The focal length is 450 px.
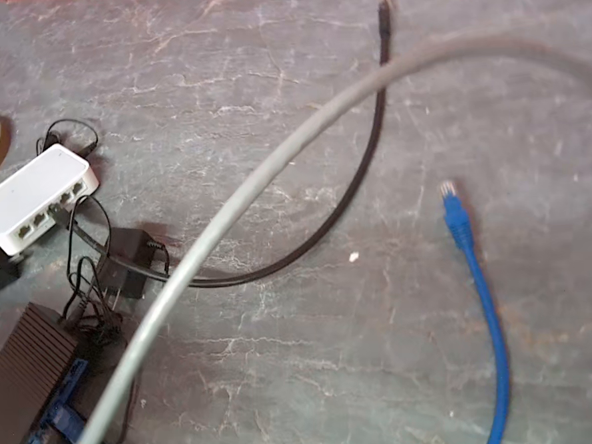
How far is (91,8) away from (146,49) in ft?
0.50

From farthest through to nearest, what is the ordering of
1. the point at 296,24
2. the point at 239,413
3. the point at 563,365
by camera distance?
the point at 296,24 > the point at 239,413 > the point at 563,365

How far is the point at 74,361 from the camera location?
1.014 ft

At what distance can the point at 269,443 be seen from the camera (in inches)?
11.14

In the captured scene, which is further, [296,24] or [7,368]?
[296,24]

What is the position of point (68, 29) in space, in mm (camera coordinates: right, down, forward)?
(-306, -240, 580)

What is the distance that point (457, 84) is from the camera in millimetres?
381

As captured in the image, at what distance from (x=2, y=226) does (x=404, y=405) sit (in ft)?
1.16

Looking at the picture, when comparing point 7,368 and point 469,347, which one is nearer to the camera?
point 469,347

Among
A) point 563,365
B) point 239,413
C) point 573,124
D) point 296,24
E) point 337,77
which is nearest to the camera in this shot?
point 563,365

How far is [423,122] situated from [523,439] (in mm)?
219

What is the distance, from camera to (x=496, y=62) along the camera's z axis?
0.38 metres

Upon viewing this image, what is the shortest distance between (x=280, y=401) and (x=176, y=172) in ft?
0.72

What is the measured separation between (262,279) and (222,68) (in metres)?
0.23

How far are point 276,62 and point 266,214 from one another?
0.16 meters

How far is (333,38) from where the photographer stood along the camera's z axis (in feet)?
1.45

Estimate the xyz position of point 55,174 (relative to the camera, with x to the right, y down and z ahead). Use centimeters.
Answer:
(-23.2, -4.2, 41.0)

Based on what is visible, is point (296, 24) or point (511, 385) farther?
point (296, 24)

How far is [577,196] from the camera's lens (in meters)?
0.32

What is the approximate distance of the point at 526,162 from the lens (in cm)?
33.5

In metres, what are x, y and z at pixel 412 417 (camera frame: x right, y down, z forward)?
(0.068, 0.110, 0.273)

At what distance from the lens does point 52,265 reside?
0.40 metres

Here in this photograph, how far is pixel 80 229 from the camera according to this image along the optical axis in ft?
1.21
